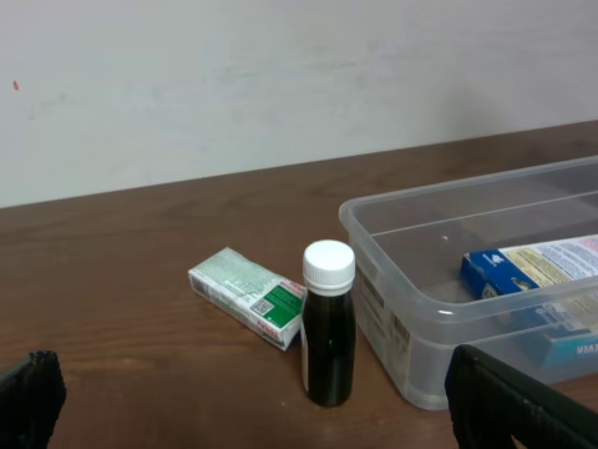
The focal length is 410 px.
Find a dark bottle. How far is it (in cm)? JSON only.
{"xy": [329, 260], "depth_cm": 22.8}
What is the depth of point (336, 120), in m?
0.607
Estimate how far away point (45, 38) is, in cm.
50.3
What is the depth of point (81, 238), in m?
0.501
